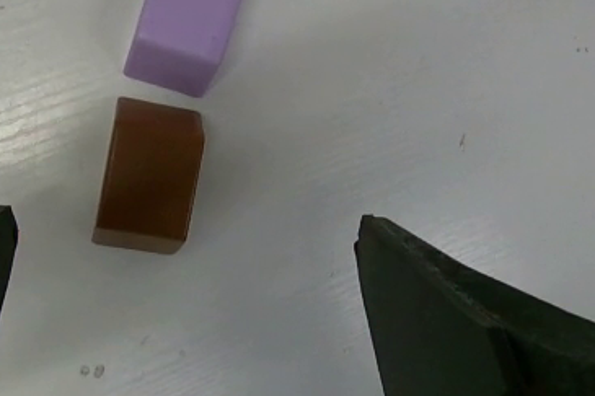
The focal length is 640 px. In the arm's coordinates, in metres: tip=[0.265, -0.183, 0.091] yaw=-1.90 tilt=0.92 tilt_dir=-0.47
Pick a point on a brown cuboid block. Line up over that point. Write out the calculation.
Brown cuboid block: at (154, 158)
Spot straight below the gripper: (156, 211)
Offset right in the image ≈ -0.001 m
Offset up in the image ≈ 0.016 m
Image right, in the arm's axes = (cos(yaw), sin(yaw)) = (cos(-1.90), sin(-1.90)) = (-0.323, -0.946)
Image up, in the arm's axes = (-sin(yaw), cos(yaw)) = (0.946, -0.323)
Move = offset right × image right + offset up × image up = -0.001 × (-0.323, -0.946) + 0.016 × (0.946, -0.323) = (0.015, -0.004) m
New position = tip + move = (0.265, -0.183) + (0.015, -0.004) = (0.280, -0.187) m
Distance to move = √(0.015² + (-0.004)²) = 0.016 m
Already lined up (within 0.02 m)? 0.016 < 0.02, so yes
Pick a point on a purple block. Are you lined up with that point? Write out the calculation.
Purple block: at (191, 10)
Spot straight below the gripper: (156, 211)
Offset right in the image ≈ 0.011 m
Offset up in the image ≈ 0.064 m
Image right, in the arm's axes = (cos(yaw), sin(yaw)) = (cos(-1.90), sin(-1.90)) = (-0.323, -0.946)
Image up, in the arm's axes = (-sin(yaw), cos(yaw)) = (0.946, -0.323)
Move = offset right × image right + offset up × image up = 0.011 × (-0.323, -0.946) + 0.064 × (0.946, -0.323) = (0.057, -0.031) m
New position = tip + move = (0.265, -0.183) + (0.057, -0.031) = (0.322, -0.214) m
Distance to move = √(0.057² + (-0.031)²) = 0.065 m
Lined up (within 0.02 m)? 0.065 ≥ 0.02, so no
